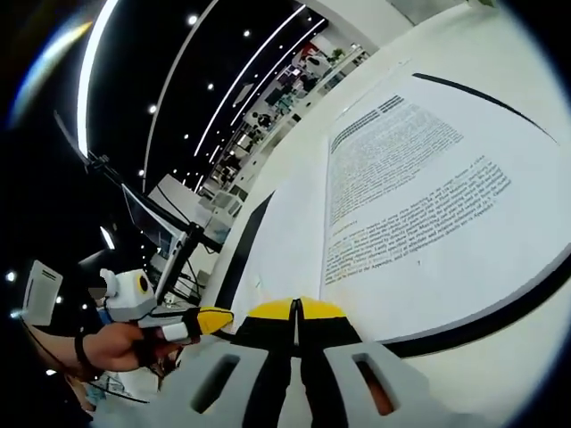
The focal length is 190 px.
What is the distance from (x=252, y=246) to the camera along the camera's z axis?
31.8cm

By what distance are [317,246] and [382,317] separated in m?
0.09

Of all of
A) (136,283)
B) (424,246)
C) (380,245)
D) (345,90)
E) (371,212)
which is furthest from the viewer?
(345,90)

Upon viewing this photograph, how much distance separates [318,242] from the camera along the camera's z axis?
0.16m

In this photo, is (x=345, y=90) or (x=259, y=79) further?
(x=259, y=79)

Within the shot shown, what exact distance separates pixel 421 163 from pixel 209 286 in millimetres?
519

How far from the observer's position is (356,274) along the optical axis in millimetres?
104

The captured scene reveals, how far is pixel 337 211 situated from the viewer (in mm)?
160

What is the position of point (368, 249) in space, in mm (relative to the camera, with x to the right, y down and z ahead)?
(47, 19, 108)

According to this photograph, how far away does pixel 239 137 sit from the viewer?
207.47 inches

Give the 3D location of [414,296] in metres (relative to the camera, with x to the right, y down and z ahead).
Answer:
(0.055, 0.035, 0.066)

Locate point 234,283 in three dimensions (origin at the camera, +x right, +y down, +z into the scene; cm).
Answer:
(-10.0, 11.2, 30.1)

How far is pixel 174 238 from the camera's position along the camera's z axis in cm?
45.1

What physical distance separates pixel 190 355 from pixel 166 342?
0.19m

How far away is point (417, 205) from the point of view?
0.300 feet

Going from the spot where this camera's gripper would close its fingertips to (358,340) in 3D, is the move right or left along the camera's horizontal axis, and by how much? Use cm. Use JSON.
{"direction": "right", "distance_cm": 2.3}

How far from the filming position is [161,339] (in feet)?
0.52

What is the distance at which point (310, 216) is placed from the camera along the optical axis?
0.20 meters

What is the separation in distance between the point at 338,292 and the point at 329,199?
101 mm

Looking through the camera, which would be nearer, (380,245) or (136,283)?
(380,245)

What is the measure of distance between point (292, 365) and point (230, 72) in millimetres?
5412

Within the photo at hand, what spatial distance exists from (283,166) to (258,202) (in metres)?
0.13

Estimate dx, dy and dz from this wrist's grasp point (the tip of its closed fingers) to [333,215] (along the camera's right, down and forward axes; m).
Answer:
(0.032, -0.064, 0.038)

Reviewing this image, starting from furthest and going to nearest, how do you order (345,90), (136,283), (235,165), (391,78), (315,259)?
(235,165) > (345,90) > (391,78) > (136,283) > (315,259)

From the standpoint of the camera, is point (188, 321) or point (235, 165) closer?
point (188, 321)

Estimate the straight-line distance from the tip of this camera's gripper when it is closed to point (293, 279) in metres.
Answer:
0.03

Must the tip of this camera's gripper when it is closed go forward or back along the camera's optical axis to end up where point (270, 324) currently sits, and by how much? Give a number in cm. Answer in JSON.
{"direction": "back", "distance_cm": 5.0}
